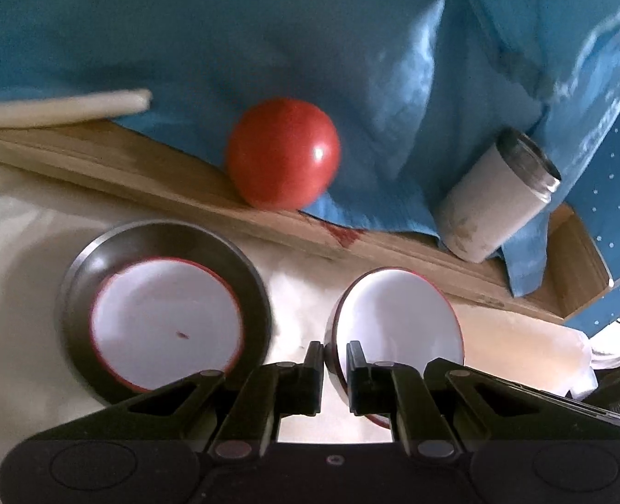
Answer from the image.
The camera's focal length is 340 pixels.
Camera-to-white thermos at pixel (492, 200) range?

233 mm.

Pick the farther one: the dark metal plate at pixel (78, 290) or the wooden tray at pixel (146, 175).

That would be the wooden tray.

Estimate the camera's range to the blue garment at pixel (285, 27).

Close to 174 mm.

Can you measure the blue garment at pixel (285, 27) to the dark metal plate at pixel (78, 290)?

Approximately 191 mm.

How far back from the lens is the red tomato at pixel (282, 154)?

Looks like 185 mm.

